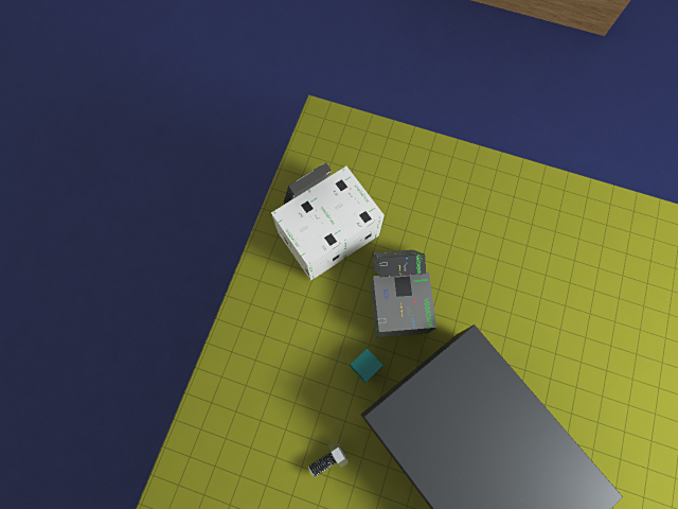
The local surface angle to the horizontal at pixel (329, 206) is 0°.
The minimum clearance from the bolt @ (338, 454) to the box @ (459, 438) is 4.1 cm.
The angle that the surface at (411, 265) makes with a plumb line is 68°.
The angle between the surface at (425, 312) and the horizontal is 0°.
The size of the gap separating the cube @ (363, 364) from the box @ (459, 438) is 2.5 cm.
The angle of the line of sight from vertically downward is 17°.
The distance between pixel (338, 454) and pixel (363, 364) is 10.6 cm.
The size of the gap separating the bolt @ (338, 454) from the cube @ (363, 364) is 7.6 cm.
